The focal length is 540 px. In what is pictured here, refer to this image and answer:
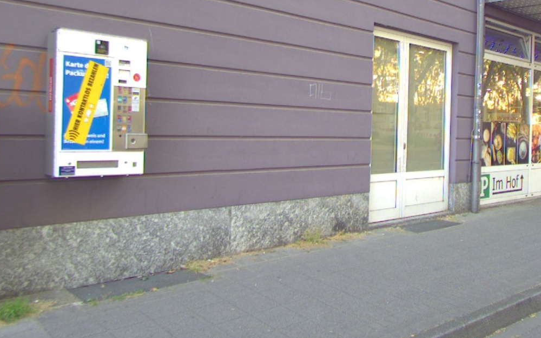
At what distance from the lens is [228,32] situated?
5044 mm

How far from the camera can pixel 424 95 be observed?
7.39m

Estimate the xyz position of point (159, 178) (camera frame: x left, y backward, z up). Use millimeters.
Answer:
(942, -4699, -67)

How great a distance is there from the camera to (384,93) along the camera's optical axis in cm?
682

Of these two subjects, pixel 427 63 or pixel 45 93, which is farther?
pixel 427 63

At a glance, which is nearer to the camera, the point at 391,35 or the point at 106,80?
the point at 106,80

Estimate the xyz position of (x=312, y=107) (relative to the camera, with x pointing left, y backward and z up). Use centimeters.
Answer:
(-46, -581, 65)

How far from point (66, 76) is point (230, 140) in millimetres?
1678

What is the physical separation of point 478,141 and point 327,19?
3454 mm

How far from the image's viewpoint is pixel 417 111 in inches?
288

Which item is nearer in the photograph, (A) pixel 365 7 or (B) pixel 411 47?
(A) pixel 365 7

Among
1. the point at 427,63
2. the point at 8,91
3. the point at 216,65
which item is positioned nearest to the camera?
the point at 8,91

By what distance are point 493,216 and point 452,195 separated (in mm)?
641

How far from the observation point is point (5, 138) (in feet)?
12.9

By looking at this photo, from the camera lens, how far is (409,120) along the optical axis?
7.21 meters

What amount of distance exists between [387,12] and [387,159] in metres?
1.81

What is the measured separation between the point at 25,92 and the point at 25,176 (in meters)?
0.58

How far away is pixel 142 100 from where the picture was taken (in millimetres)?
4189

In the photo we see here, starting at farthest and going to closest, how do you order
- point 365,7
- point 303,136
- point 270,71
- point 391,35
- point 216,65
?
point 391,35
point 365,7
point 303,136
point 270,71
point 216,65

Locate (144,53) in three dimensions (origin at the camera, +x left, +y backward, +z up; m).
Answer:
(0.98, -4.25, 0.87)

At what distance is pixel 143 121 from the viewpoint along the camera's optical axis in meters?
4.56

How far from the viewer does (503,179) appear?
8.85 meters

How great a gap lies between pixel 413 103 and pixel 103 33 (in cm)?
451
